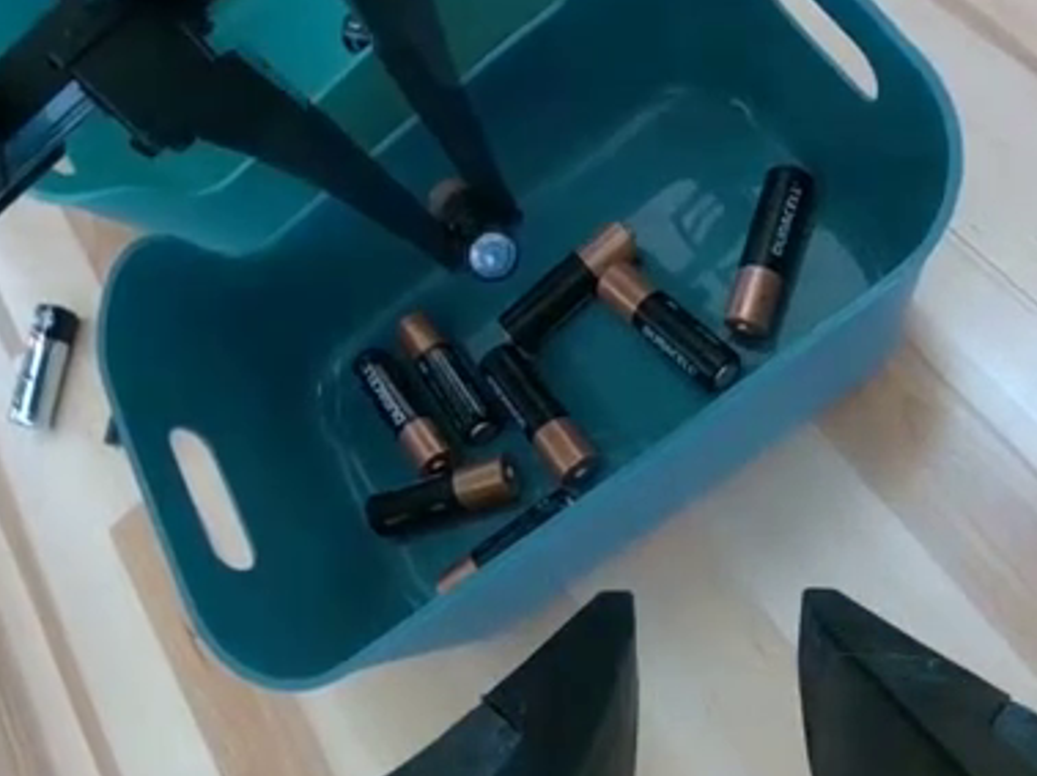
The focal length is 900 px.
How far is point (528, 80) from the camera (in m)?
0.263
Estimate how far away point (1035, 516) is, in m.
0.229
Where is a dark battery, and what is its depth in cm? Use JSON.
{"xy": [374, 366], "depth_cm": 28.9}
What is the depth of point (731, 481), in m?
0.258
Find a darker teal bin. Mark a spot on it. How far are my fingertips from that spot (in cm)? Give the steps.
Where the fingertips would meet: at (706, 635), depth ≈ 10.9 cm
Darker teal bin: at (665, 89), depth ≈ 28.1 cm
Ahead = object depth − fingertip depth = 28.1 − 10.9 = 17.2 cm
Right of the fingertips ≈ 0.4 cm
Down from the fingertips ≈ -14.3 cm
Distance = √(ahead² + right² + down²) = √(17.2² + 0.4² + (-14.3)²) = 22.4 cm
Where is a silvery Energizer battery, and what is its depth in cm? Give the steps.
Position in the image: (45, 363)
Edge pixels: (26, 427), (59, 308)
Size in the image = √((59 − 26)² + (427 − 308)²) = 123 px
True size ≈ 4.9 cm
Depth = focal length × true size ÷ size in the image = 900 × 4.9 ÷ 123 = 35.9 cm
